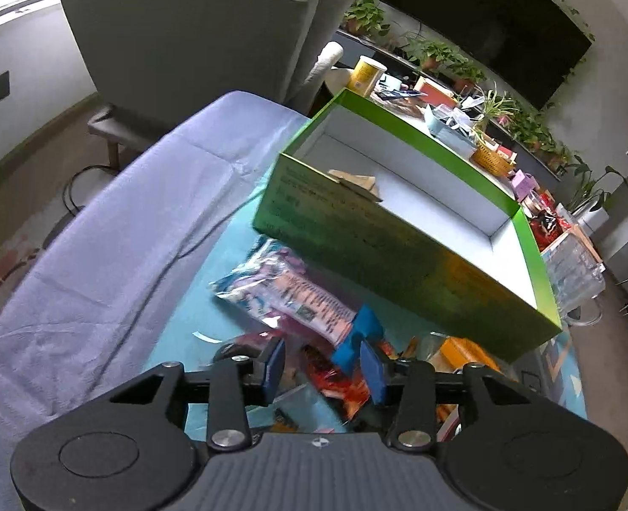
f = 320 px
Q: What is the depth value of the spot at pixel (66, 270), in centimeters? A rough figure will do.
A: 15
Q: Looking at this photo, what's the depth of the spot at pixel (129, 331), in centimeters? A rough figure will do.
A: 15
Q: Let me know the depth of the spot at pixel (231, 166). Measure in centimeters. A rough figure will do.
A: 27
